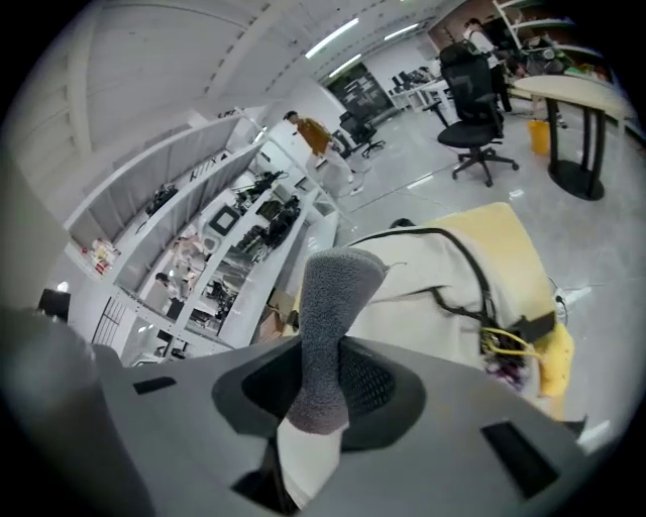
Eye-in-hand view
How far away does the surface at <449, 347> sit from the point where this was shot in inches? A rough figure will do. Just the number. 5
Find the distance between the surface at <385, 285> and the camera. In inches, please. A rough figure will do. Just the number. 8
Does the backpack at <424, 293> or the cloth at <325, 333> sit farther from the camera? backpack
Is the surface at <284, 213> at a shallower depth than the surface at <252, 329>? Nope
Between the surface at <217, 292> and the surface at <199, 344>, which is further from where the shot was taken? surface at <217, 292>
